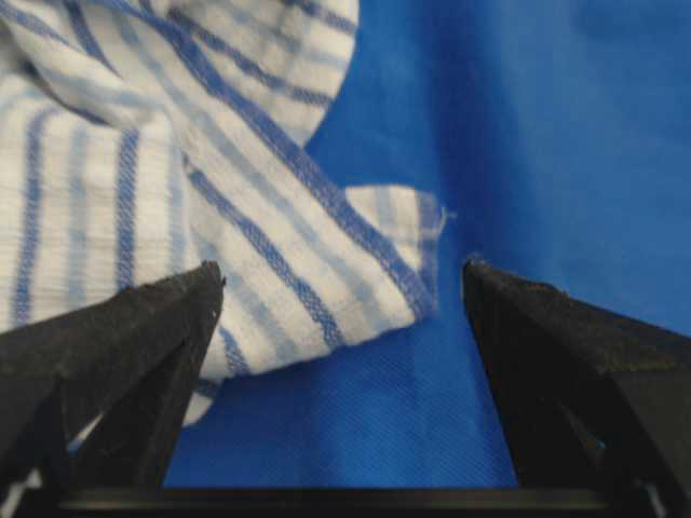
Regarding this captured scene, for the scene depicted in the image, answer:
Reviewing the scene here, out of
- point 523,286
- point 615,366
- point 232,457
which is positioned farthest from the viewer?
point 232,457

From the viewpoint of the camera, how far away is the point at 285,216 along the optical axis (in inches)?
7.94

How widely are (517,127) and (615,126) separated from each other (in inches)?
1.39

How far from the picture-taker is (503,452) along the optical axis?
0.683 ft

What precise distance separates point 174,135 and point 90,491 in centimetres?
11.0

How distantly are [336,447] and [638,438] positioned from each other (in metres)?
0.134

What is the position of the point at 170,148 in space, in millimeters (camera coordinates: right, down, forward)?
(-44, -28, 185)

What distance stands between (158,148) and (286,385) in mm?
82

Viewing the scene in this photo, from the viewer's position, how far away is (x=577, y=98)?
24.5 centimetres

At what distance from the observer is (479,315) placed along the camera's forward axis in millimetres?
151

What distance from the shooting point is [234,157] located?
207mm

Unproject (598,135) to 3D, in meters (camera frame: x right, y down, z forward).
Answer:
(0.094, -0.042, 0.242)

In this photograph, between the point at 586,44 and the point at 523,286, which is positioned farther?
the point at 586,44

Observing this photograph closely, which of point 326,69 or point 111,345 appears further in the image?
point 326,69

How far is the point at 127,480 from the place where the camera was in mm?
123

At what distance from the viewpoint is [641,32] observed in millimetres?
253

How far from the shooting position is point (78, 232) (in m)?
0.172

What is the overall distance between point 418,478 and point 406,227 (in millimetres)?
77

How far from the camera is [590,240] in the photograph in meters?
0.232

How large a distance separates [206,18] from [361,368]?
0.122m

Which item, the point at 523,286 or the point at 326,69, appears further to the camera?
the point at 326,69

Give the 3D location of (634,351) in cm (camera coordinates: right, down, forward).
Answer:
(4.4, 1.4, 9.9)

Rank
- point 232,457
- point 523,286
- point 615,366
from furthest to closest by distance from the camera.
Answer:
point 232,457
point 523,286
point 615,366
